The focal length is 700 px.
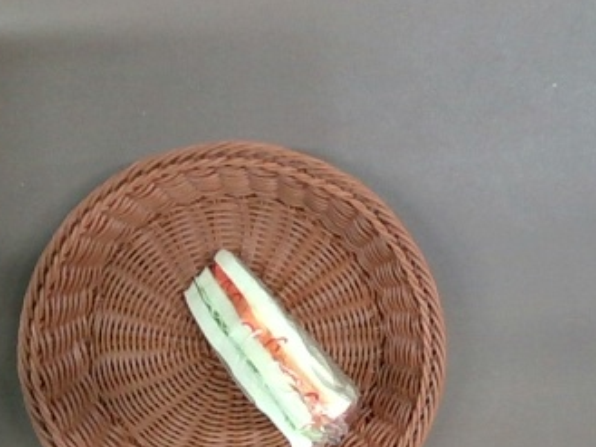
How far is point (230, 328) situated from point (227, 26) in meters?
0.221

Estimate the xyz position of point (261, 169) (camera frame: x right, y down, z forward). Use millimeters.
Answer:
(-24, -36, 475)

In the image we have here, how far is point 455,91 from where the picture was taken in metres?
0.533

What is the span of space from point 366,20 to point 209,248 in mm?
205

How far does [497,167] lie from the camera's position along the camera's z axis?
1.764 feet

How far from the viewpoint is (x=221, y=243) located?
515 mm

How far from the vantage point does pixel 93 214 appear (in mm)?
468

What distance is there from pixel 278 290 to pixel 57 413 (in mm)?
180

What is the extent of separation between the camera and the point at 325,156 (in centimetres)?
53.0

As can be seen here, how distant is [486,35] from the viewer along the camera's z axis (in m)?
0.532

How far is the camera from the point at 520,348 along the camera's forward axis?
0.548m

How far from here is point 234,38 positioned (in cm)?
52.2

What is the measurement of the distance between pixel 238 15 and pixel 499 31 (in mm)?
195

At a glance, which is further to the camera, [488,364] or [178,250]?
[488,364]

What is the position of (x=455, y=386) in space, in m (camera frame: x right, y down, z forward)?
(0.124, 0.128, 0.547)

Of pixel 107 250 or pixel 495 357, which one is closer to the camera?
pixel 107 250

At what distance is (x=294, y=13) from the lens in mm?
523

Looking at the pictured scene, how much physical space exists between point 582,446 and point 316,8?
0.402 metres

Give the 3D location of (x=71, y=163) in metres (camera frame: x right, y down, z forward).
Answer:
(-0.167, -0.044, 0.520)

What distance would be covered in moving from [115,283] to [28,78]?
16.2 cm
